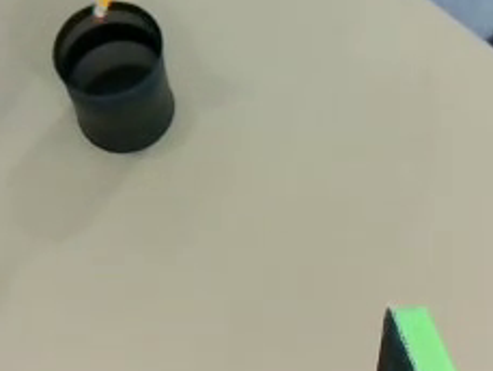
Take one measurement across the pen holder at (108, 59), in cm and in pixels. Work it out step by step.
Physical size ≈ 10.8 cm
Opposite edges: (102, 18), (126, 151)
Apparent size = √((126 − 102)² + (151 − 18)²) = 135 px
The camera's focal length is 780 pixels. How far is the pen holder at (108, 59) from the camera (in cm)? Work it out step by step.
Distance = focal length × physical size ÷ apparent size = 780 × 10.8 ÷ 135 = 62.4 cm
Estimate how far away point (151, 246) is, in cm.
59.9
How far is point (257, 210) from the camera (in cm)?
60.4
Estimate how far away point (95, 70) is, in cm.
61.7
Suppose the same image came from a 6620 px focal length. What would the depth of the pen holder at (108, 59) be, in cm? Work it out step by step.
Distance = focal length × physical size ÷ apparent size = 6620 × 10.8 ÷ 135 = 529.6 cm
